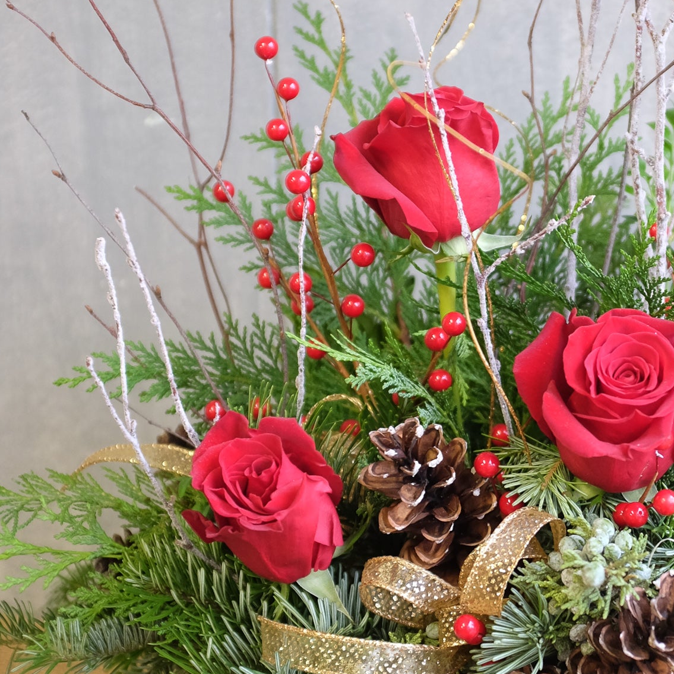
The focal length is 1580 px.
1. How far from the camera would you say the gold ribbon loop at pixel (414, 612) is? Tell me briefly.
Around 71.1 cm.
2. i need the depth for the white frosted branch at pixel (465, 225)
Tell me briefly.
The camera is 67.6 cm from the white frosted branch at pixel (465, 225).
3. Determine whether the brown pine cone at pixel (638, 665) is located at a distance greater than 28 cm from the camera.
yes
4. For the log: distance between the brown pine cone at pixel (638, 665) and the gold ribbon loop at pixel (414, 612)? Tell me briefly.
Approximately 11.0 cm.
5. What distance separates the spot at pixel (451, 252) from the camera? Tell me briefly.
The depth is 73.5 cm.
6. What's the depth of the spot at pixel (291, 461) in this frame? Tell me briefly.
67.8 cm, roughly.
